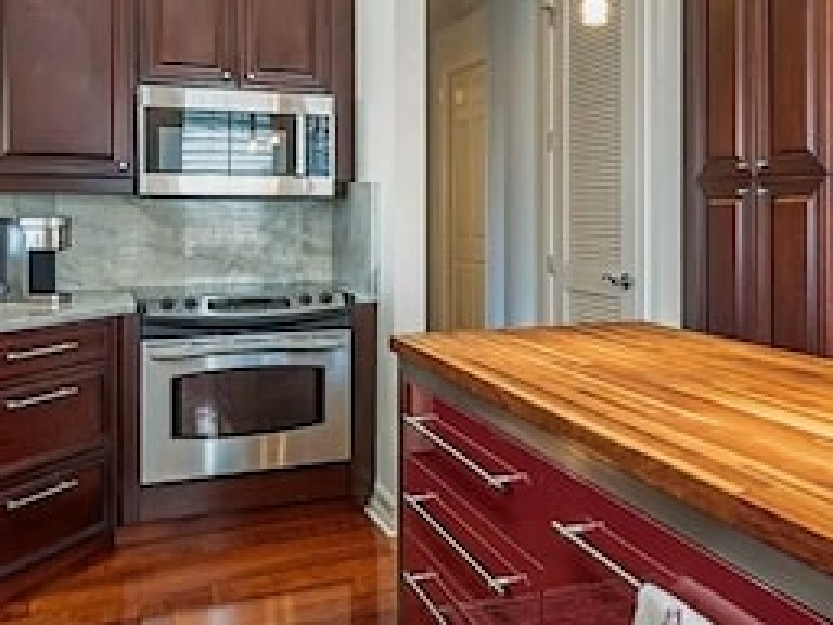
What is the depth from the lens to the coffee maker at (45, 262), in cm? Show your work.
Edge pixels: (44, 215), (44, 298)
Actual size across the line of sight: about 31.8 cm
Size in pixels = 298 - 215 = 83 px
Focal length: about 830 px
Distance from the camera = focal length * actual size / size in pixels = 830 * 31.8 / 83 = 318.0 cm
